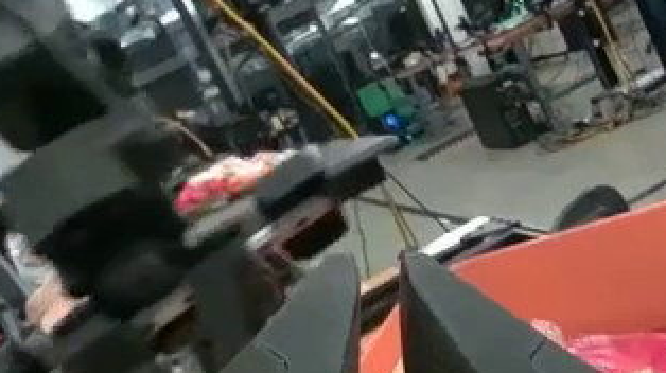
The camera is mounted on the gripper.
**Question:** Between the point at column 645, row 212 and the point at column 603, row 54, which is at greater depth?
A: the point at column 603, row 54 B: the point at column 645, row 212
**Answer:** A: the point at column 603, row 54

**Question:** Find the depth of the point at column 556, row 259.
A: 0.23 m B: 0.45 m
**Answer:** B: 0.45 m

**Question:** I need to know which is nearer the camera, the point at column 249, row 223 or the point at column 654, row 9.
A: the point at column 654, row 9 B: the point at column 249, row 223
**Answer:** B: the point at column 249, row 223

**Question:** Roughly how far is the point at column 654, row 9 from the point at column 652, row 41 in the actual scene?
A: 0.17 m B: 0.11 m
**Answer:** A: 0.17 m

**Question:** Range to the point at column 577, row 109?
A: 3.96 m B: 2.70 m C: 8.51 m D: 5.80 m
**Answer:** A: 3.96 m

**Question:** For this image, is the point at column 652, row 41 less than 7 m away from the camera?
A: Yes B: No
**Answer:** A: Yes

